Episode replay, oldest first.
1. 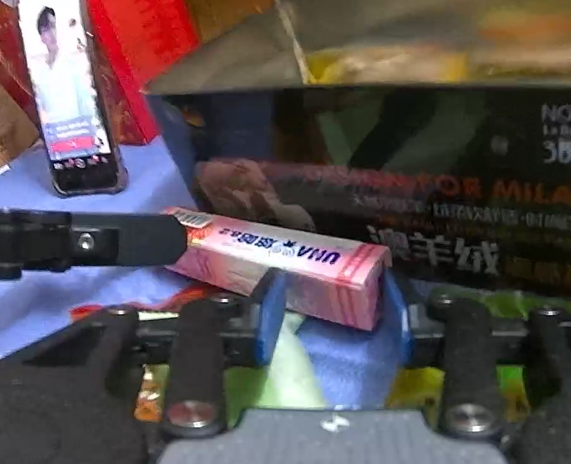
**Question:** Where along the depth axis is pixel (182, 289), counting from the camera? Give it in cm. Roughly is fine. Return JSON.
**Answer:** {"estimate_cm": 21}

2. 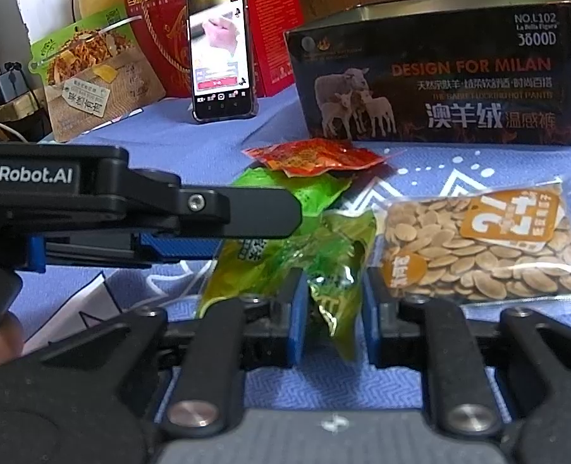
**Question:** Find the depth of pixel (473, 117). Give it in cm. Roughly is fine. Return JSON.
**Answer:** {"estimate_cm": 26}

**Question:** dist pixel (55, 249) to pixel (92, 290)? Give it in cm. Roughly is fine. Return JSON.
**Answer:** {"estimate_cm": 6}

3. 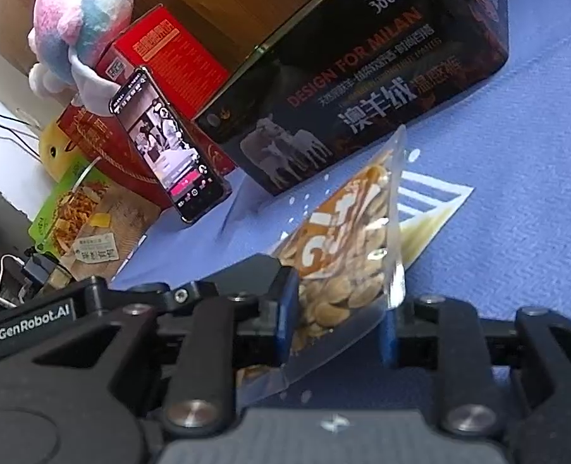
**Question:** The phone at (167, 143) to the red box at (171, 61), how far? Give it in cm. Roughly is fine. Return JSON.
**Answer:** {"estimate_cm": 10}

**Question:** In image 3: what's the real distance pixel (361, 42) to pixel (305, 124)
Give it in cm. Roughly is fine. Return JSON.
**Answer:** {"estimate_cm": 7}

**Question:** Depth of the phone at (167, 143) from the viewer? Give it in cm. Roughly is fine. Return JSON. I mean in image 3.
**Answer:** {"estimate_cm": 46}

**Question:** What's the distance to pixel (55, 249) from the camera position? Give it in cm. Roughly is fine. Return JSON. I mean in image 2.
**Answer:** {"estimate_cm": 19}

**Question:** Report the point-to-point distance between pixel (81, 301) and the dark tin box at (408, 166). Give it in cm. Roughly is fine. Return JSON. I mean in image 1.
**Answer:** {"estimate_cm": 18}

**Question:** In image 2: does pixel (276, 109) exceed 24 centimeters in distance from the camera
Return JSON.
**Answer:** {"estimate": true}

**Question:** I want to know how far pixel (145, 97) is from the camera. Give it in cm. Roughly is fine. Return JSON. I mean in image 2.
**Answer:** {"estimate_cm": 57}

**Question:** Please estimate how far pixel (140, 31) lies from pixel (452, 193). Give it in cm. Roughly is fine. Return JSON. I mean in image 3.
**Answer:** {"estimate_cm": 41}

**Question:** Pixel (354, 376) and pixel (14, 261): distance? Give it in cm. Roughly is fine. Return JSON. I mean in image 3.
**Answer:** {"estimate_cm": 86}

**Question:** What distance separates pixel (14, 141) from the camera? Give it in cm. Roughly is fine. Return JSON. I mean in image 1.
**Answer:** {"estimate_cm": 42}

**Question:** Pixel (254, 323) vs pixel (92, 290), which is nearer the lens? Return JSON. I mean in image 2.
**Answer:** {"estimate": "pixel (254, 323)"}

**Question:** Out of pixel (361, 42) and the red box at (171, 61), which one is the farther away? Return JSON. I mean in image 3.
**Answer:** {"estimate": "red box at (171, 61)"}

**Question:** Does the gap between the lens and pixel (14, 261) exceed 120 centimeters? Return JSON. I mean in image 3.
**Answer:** {"estimate": false}

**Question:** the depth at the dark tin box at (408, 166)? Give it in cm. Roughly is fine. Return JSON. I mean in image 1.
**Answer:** {"estimate_cm": 14}

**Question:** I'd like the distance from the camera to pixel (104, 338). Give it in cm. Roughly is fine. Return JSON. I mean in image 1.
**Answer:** {"estimate_cm": 8}

